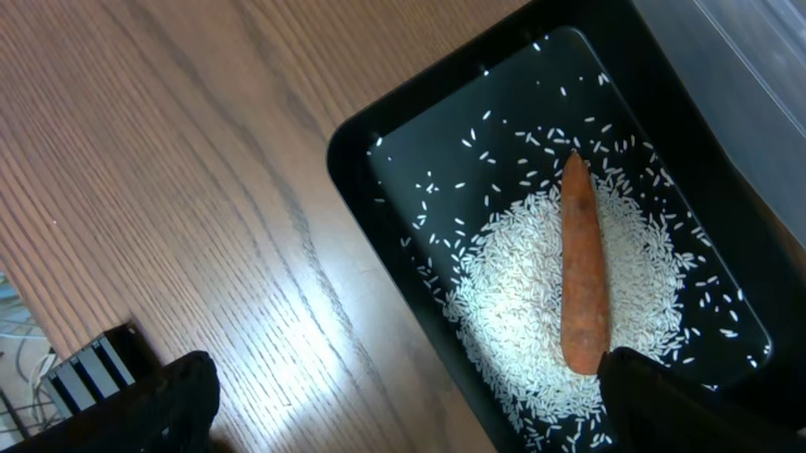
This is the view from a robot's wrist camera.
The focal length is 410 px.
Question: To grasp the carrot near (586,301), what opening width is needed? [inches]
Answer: 0.9 inches

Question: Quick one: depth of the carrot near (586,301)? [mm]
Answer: 233 millimetres

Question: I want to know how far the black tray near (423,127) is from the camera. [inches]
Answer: 10.2 inches

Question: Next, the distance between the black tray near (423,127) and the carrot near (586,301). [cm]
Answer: 14.3 centimetres

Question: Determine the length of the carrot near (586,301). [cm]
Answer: 12.4 centimetres

